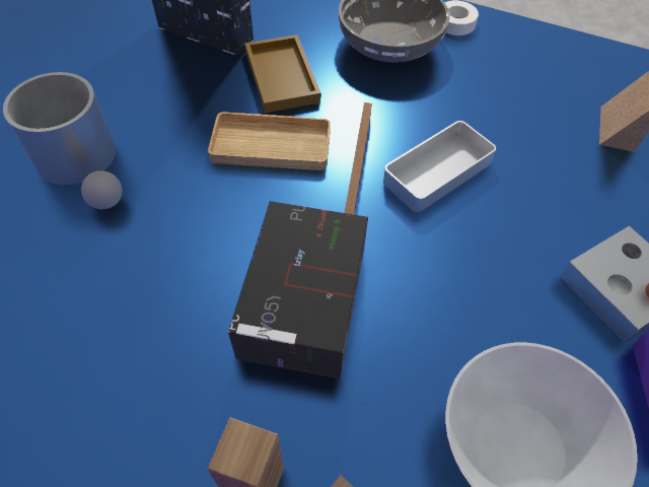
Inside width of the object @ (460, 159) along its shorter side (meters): 0.06
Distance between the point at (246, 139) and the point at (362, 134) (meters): 0.14
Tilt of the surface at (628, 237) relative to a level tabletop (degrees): 2
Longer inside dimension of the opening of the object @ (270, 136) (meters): 0.14
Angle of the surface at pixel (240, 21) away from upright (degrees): 0
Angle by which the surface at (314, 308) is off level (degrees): 0
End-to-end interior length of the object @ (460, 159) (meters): 0.13
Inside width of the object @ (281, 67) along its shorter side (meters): 0.06
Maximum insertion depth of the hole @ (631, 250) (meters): 0.02
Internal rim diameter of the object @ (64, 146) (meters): 0.09
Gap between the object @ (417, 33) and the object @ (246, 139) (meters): 0.12
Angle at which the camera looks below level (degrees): 55
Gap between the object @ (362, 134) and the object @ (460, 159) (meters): 0.03
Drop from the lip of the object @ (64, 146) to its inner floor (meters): 0.08
